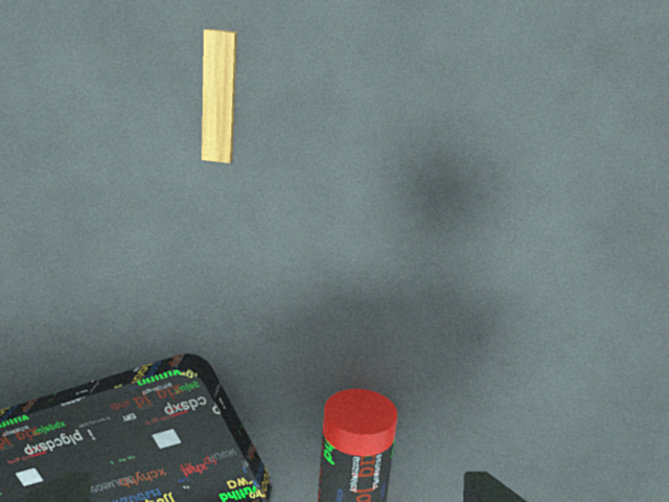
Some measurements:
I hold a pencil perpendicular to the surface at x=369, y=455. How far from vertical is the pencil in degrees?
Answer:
Roughly 20°.
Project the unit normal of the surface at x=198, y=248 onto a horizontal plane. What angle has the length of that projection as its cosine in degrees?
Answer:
Roughly 90°.
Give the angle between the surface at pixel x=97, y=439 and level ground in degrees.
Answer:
Roughly 0°.
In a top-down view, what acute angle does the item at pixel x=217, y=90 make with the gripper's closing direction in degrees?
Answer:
Roughly 84°.
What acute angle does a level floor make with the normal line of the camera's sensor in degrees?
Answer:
Roughly 66°.
